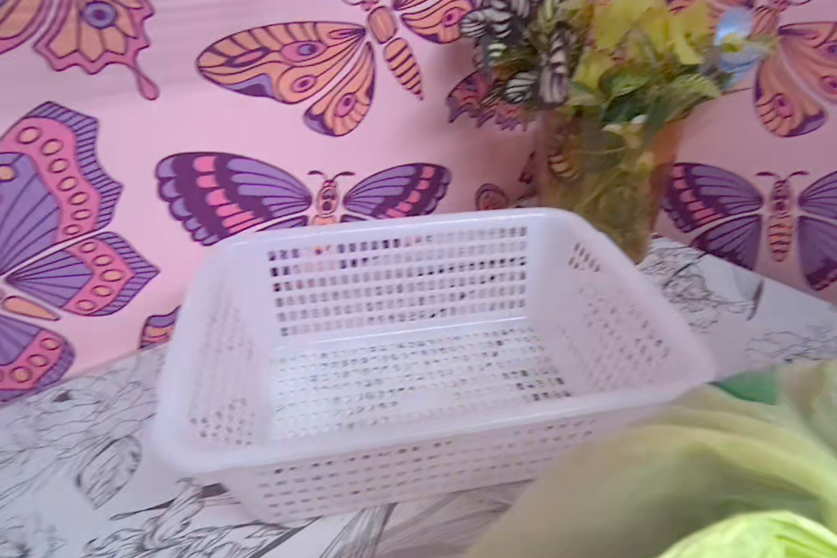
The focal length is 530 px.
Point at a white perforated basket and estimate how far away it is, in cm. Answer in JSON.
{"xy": [393, 359], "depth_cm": 51.4}
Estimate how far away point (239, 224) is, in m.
0.573
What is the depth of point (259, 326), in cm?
49.5
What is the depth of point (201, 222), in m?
0.546
